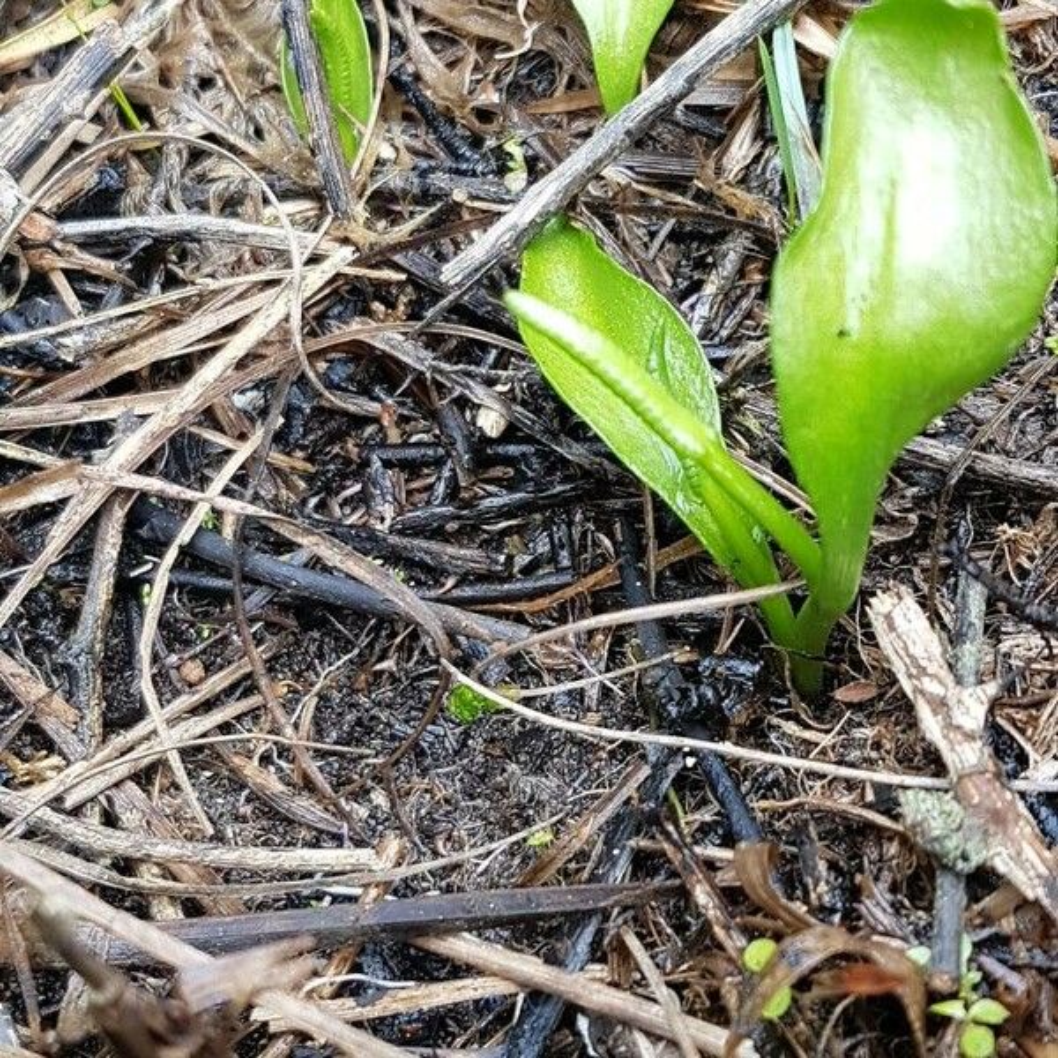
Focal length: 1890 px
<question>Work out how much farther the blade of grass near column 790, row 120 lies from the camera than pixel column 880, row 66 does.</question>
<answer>0.045 m.</answer>
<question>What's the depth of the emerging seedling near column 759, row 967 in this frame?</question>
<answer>0.176 m.</answer>
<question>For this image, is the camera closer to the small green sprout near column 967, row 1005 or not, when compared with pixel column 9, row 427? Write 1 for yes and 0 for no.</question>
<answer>1</answer>
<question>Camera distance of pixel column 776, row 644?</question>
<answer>0.197 m.</answer>
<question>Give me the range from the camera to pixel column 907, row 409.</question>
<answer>0.172 m.</answer>
